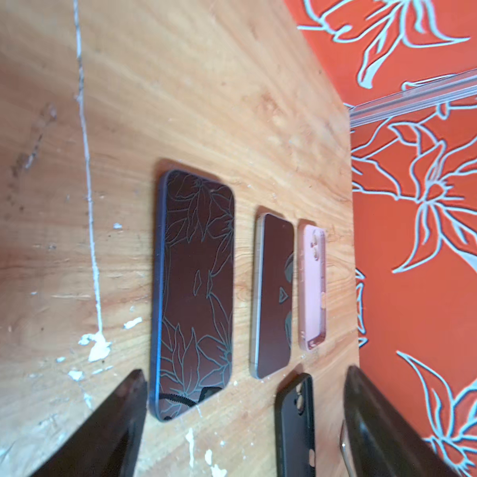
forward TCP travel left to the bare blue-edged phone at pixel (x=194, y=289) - 8.7 centimetres
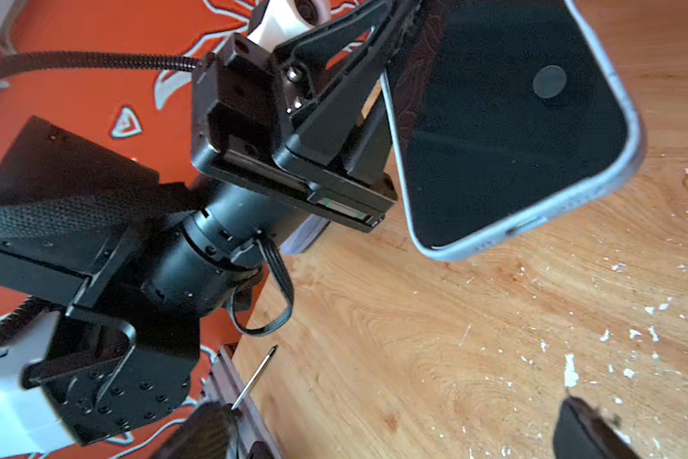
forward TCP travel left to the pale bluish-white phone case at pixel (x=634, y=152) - 3.2 centimetres
